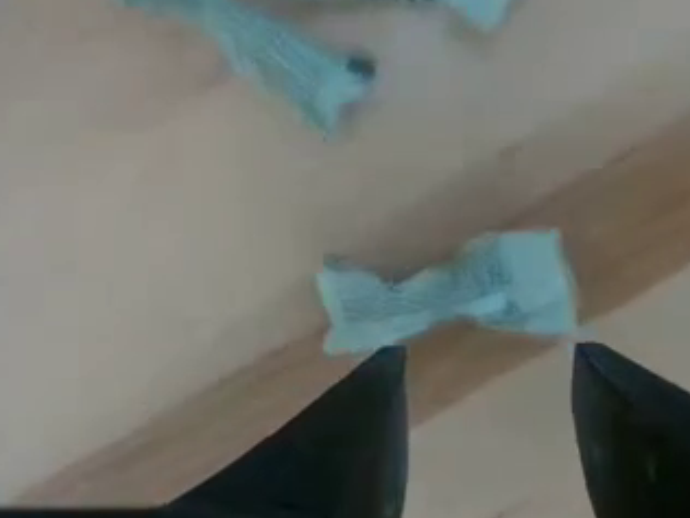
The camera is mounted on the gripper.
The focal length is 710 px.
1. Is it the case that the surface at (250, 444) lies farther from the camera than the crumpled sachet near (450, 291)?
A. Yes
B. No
A
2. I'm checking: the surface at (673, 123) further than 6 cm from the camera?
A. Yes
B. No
A
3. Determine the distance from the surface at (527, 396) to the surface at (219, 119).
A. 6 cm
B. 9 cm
B
